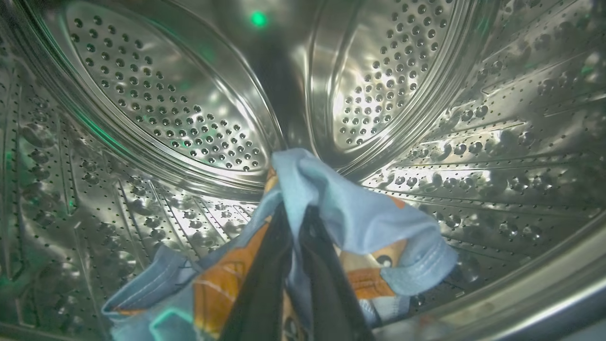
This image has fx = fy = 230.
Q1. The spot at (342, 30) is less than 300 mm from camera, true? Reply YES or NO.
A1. YES

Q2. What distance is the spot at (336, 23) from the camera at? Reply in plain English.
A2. 238 mm.

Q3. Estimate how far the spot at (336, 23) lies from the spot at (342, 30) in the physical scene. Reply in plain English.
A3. Close to 9 mm.

